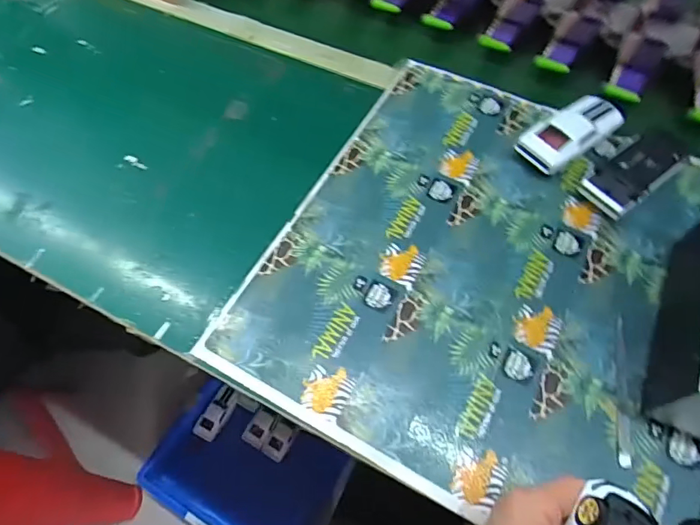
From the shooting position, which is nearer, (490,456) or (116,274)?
(490,456)

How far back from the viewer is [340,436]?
0.386 m

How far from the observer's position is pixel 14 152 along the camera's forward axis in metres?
0.556

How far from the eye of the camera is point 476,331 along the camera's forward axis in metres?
0.428

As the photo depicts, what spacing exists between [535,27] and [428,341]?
0.473 meters

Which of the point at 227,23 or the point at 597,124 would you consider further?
the point at 227,23

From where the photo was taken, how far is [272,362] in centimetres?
42.0

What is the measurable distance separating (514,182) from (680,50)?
326mm

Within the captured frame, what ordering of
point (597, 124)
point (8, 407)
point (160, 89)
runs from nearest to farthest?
point (597, 124) < point (160, 89) < point (8, 407)

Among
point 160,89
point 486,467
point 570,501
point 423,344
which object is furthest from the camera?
point 160,89

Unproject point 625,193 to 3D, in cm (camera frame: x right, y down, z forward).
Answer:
(27.8, -6.9, 46.0)

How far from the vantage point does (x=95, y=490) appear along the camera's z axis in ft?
3.431

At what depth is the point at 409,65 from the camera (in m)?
0.607

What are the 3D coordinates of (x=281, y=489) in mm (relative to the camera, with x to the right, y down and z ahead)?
(-155, 515, 1049)

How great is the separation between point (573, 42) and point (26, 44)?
735 millimetres

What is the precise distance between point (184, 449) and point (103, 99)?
796 millimetres

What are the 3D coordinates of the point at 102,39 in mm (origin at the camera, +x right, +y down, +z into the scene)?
(-343, -309, 645)

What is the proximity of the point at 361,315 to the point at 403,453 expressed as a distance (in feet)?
0.418

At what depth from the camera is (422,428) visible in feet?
1.277

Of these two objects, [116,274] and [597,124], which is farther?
[597,124]

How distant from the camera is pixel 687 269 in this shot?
0.401m

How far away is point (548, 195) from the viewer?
50.6cm

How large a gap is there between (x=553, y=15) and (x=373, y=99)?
29.4 cm
